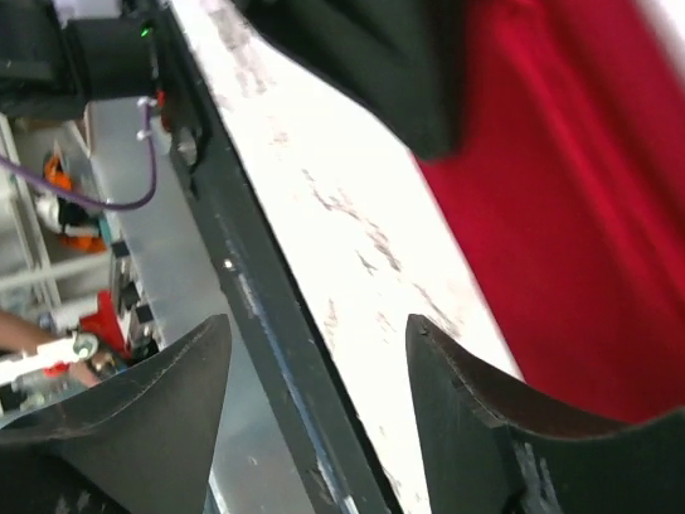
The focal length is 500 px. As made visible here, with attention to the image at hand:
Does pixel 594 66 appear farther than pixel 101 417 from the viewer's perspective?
Yes

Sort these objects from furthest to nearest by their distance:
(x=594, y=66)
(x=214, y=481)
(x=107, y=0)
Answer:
(x=214, y=481) > (x=107, y=0) > (x=594, y=66)

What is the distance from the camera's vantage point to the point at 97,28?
369mm

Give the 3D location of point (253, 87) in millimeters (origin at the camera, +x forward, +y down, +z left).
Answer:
(295, -101, 53)

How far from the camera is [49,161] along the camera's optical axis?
2.085m

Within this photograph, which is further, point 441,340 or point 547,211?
point 547,211

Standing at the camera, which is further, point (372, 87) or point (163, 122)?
point (163, 122)

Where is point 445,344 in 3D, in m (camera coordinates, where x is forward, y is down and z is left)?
(0.115, 0.020, -0.024)

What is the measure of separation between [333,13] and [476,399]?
115 mm

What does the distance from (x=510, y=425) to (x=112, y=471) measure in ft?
0.186

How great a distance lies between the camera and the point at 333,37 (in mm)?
157

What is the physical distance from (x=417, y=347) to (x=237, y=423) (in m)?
0.459

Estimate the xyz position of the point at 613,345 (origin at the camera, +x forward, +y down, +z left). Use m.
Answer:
(0.144, 0.026, -0.080)

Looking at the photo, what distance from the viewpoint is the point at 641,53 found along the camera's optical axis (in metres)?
0.119

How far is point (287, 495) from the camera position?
452mm

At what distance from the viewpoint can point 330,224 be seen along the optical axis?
0.265 metres

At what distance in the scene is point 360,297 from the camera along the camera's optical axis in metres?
0.260

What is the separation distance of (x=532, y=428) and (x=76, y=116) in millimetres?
416

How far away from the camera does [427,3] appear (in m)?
0.131

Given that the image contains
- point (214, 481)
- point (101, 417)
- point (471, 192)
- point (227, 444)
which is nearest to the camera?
point (101, 417)

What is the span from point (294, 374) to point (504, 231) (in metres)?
0.241

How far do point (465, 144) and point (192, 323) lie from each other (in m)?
0.481

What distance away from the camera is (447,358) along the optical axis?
10.5cm
